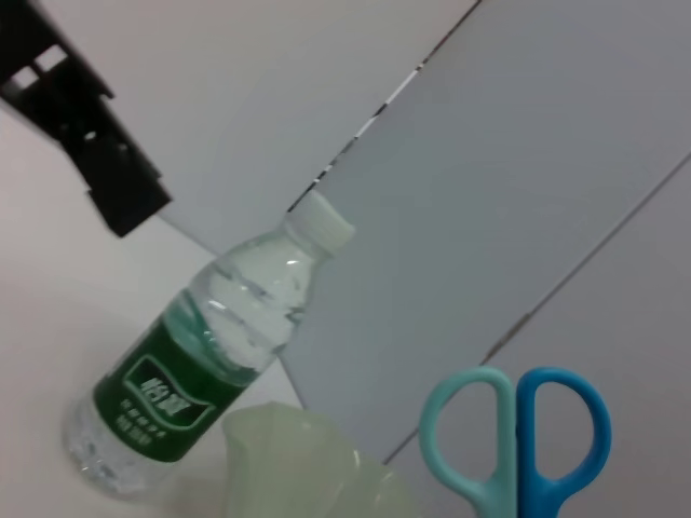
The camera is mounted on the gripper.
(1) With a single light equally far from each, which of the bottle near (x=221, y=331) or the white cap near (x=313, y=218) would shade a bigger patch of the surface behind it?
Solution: The bottle
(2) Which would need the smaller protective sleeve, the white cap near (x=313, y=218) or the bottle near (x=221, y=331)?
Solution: The white cap
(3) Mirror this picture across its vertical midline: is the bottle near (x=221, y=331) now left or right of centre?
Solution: Right
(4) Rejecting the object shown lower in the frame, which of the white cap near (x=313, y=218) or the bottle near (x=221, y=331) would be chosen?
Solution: The white cap
